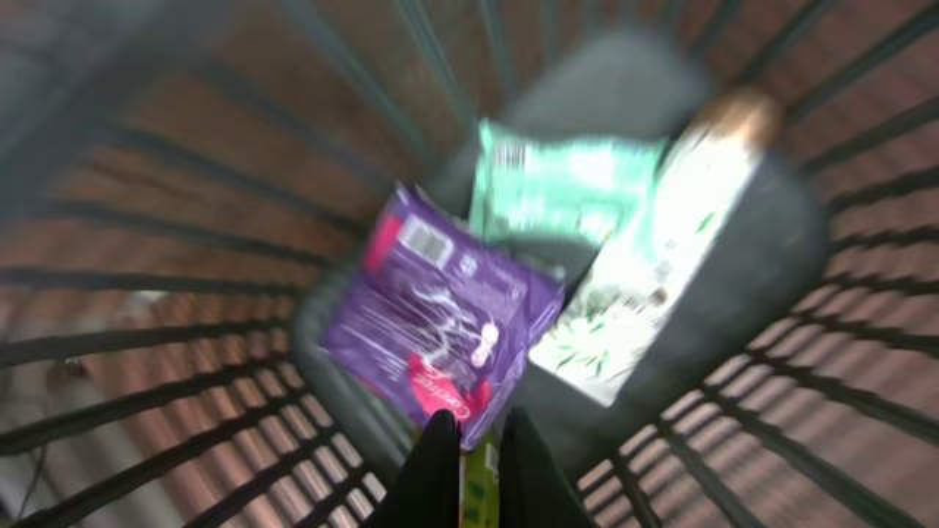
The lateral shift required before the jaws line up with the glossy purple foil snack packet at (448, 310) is 0.014 meters to the left.
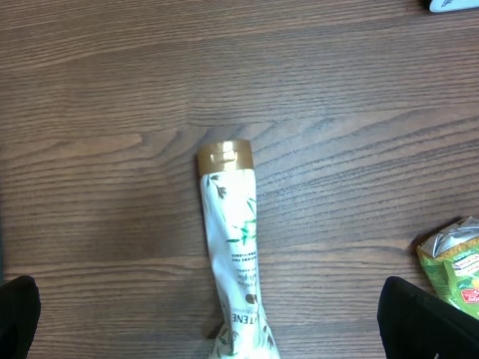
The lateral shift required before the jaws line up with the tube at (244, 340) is 0.033 meters to the right.
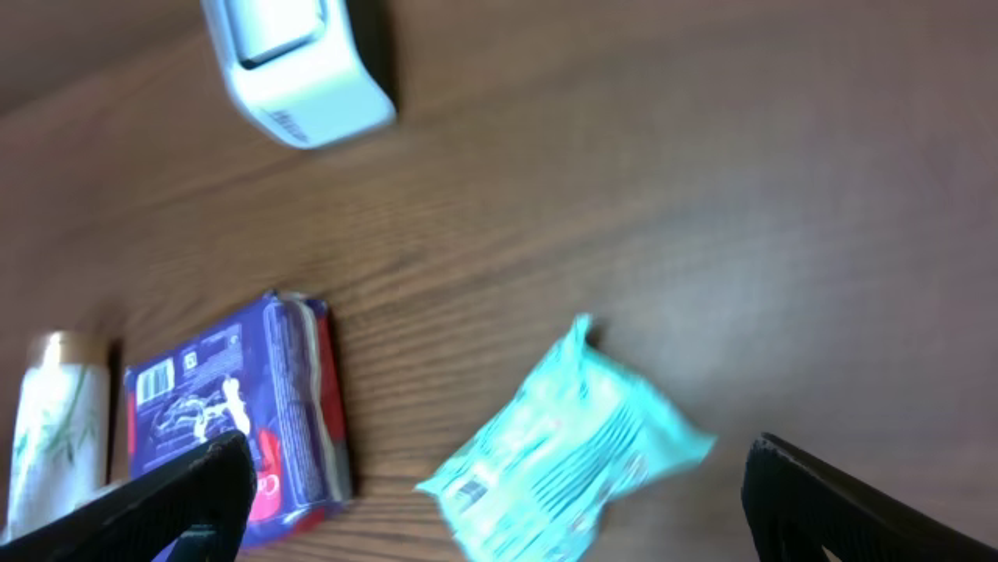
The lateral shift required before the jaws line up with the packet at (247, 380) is 0.132 meters to the left.
